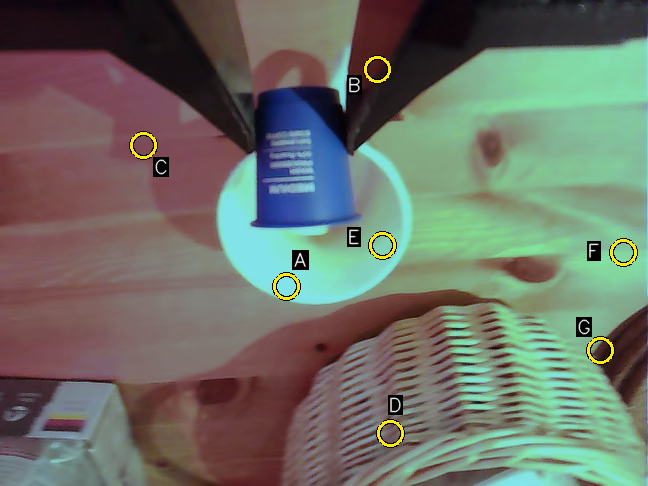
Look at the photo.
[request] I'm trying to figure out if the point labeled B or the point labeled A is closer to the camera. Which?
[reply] the point labeled B
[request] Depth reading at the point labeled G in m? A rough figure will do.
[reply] 0.34 m
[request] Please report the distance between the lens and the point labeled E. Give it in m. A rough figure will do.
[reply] 0.22 m
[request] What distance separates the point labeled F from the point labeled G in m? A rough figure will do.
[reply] 0.08 m
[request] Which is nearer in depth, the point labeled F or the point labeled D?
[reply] the point labeled D
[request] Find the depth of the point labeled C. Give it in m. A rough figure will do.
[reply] 0.26 m
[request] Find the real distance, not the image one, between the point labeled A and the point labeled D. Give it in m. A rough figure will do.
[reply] 0.09 m
